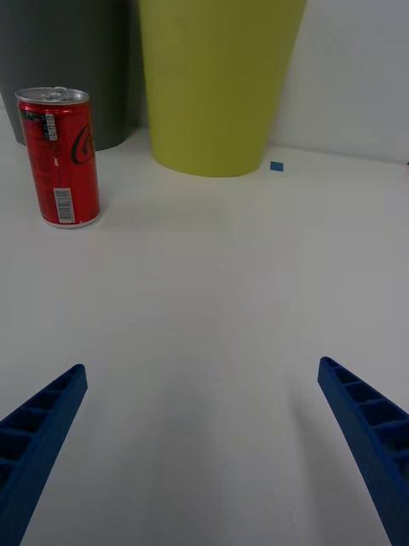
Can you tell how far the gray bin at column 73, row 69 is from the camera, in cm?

It's about 38.9 centimeters away.

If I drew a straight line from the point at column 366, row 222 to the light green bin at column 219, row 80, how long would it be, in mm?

Estimated: 222 millimeters.

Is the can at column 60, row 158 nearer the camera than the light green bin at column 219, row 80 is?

yep

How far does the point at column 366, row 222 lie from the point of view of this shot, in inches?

Roughly 14.6 inches.

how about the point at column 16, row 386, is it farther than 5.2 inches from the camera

yep

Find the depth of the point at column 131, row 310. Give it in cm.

It's about 22.8 centimeters away.

